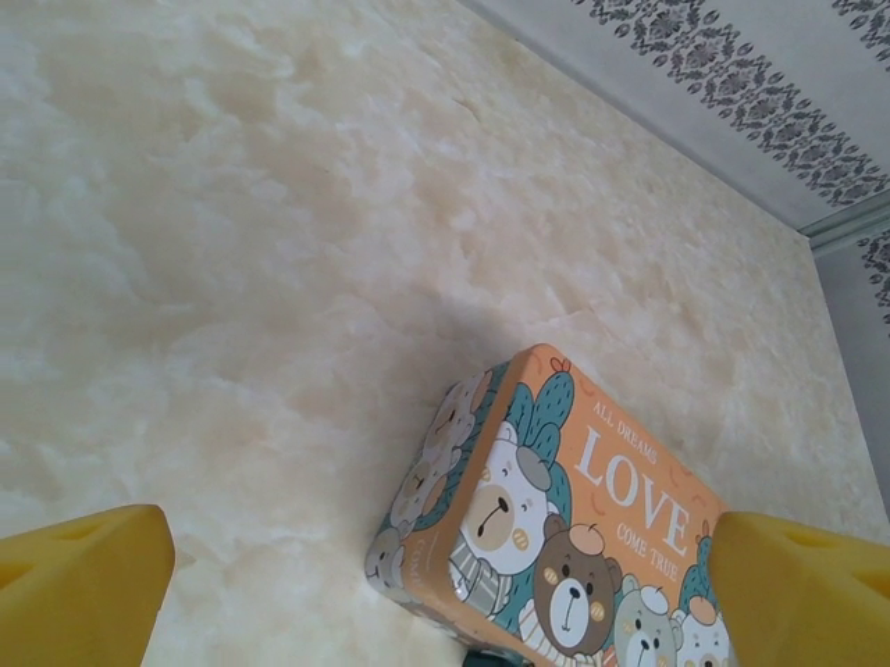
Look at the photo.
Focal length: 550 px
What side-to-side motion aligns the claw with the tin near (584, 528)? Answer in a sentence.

It comes to 0.07 metres right.

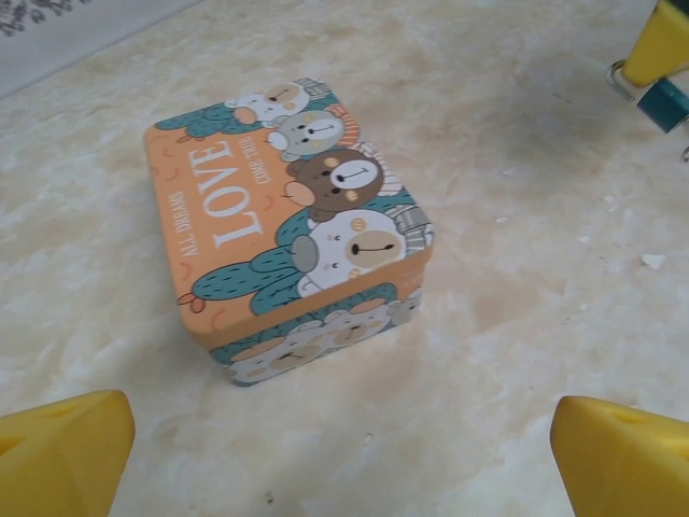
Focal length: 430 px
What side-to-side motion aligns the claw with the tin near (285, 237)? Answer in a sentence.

It comes to 0.03 metres left.

